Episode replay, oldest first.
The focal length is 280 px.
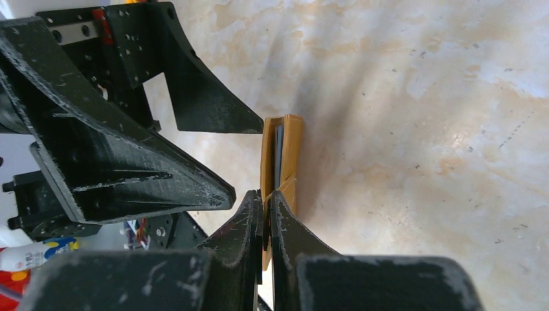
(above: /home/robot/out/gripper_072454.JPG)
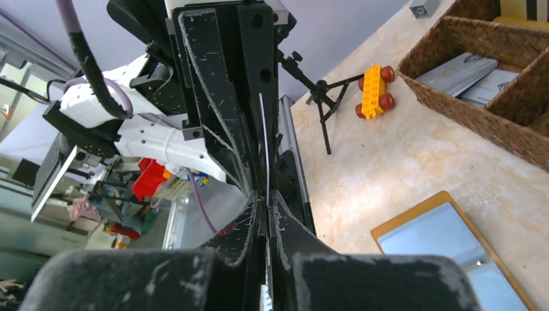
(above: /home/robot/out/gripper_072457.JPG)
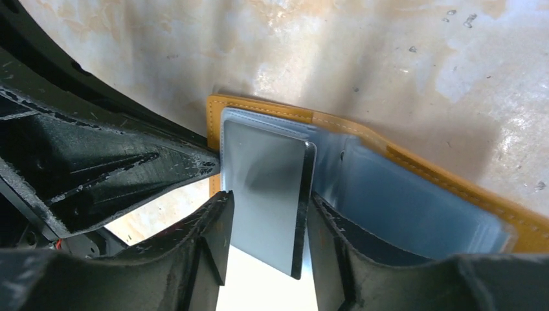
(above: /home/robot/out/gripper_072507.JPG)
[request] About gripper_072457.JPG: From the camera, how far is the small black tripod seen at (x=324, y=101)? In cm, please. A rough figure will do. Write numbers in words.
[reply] Fifty-six centimetres
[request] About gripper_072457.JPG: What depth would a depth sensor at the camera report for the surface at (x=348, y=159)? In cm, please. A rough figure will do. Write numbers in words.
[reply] Forty-nine centimetres
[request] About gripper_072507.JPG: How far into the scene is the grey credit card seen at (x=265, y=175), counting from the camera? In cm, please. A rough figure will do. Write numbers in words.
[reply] Fourteen centimetres
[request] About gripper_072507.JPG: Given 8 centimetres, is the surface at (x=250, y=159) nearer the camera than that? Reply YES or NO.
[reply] NO
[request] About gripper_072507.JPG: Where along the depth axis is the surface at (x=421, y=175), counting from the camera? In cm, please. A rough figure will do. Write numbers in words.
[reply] Eleven centimetres
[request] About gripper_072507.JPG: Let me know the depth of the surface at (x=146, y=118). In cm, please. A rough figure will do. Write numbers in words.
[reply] Fourteen centimetres
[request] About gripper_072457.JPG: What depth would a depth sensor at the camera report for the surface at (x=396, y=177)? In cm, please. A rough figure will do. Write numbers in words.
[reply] Forty-one centimetres
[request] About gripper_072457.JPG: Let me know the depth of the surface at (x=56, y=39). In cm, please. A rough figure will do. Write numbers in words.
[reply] Sixty-one centimetres
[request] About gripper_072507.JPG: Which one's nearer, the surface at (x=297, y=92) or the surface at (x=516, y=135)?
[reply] The surface at (x=516, y=135)
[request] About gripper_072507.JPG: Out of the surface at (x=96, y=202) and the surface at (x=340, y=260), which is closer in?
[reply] The surface at (x=340, y=260)
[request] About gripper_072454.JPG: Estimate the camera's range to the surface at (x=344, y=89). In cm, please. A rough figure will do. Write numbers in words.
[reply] Twenty-two centimetres
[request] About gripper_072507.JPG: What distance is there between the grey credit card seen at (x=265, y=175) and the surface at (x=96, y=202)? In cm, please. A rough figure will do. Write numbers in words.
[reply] Nine centimetres
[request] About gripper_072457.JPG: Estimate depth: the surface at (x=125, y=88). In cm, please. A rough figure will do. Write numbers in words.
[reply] Thirty-three centimetres
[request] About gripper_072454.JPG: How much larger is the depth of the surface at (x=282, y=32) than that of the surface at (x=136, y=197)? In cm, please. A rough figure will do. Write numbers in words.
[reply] Nine centimetres
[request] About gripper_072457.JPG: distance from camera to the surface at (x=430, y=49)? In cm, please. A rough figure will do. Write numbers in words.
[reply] Forty centimetres
